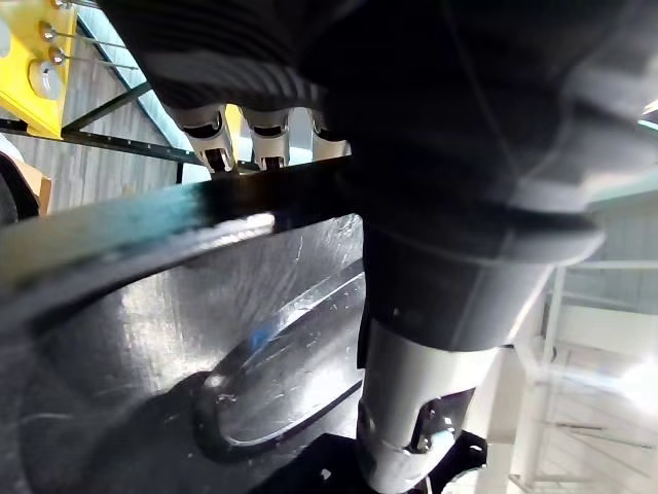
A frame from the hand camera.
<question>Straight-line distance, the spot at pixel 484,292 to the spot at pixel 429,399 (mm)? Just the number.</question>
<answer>38</answer>
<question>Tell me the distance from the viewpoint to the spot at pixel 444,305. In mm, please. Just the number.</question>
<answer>66</answer>
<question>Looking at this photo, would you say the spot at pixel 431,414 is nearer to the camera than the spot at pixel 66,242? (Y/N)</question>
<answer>N</answer>
